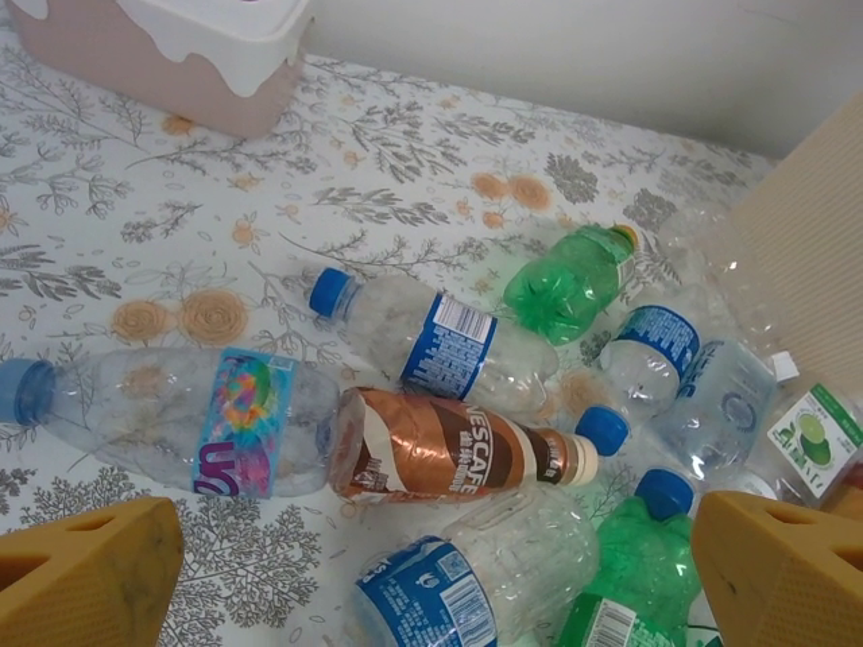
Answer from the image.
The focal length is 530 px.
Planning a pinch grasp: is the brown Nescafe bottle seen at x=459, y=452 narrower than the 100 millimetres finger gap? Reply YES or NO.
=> YES
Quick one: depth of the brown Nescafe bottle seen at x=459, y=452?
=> Depth: 10.8 inches.
